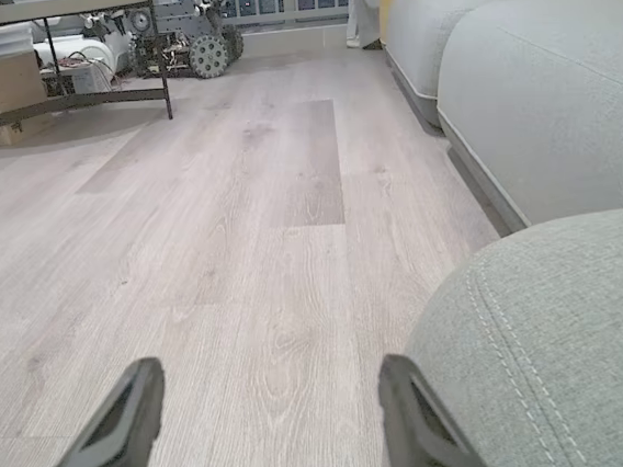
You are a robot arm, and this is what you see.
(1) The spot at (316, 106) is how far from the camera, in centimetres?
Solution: The depth is 210.8 centimetres.
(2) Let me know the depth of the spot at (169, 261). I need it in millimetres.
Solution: I'd estimate 1059 millimetres.
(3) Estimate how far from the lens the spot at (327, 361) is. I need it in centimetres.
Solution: The depth is 75.1 centimetres.
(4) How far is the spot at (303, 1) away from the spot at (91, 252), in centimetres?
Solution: approx 297.0 centimetres
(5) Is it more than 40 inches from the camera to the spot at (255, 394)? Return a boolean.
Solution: False
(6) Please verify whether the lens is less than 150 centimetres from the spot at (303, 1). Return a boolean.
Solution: False
